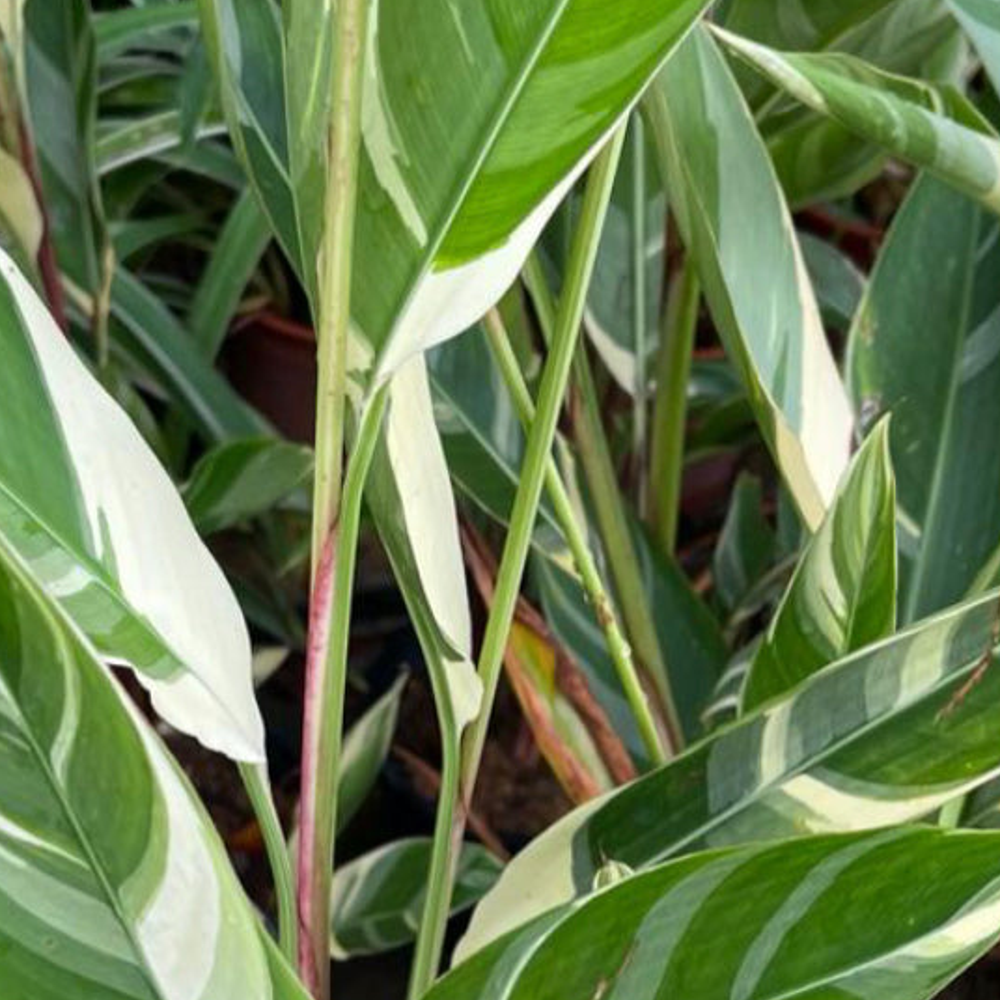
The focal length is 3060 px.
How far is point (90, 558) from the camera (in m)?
0.831
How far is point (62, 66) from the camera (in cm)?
124.2
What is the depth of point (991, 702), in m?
0.879
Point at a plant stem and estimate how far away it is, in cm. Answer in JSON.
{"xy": [513, 564], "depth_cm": 91.1}
